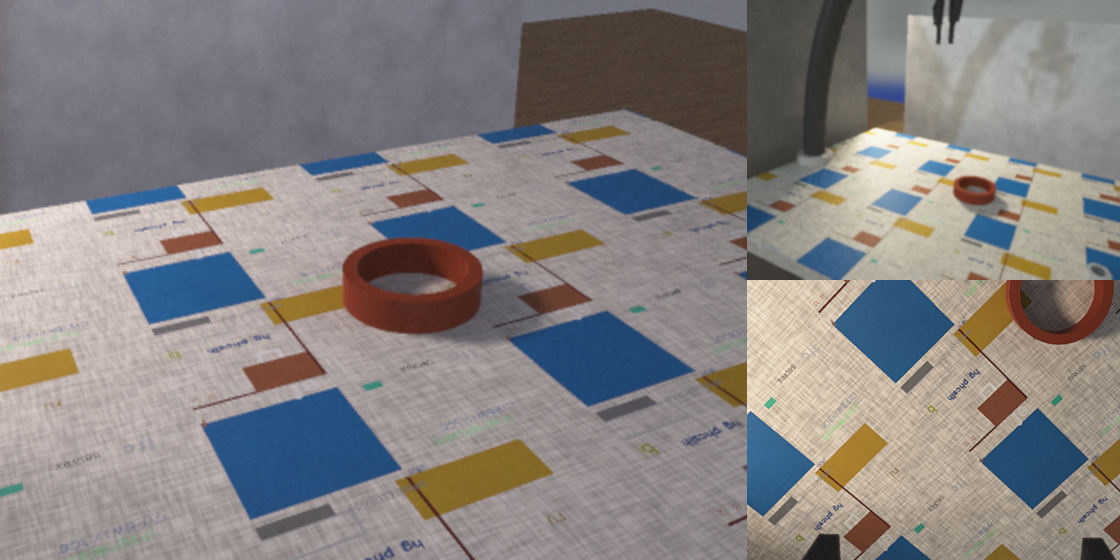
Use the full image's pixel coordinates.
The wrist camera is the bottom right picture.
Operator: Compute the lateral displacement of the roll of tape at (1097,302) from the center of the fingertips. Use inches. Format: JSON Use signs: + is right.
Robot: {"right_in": 5}
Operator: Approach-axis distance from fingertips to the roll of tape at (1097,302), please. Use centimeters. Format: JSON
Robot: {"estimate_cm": 31}
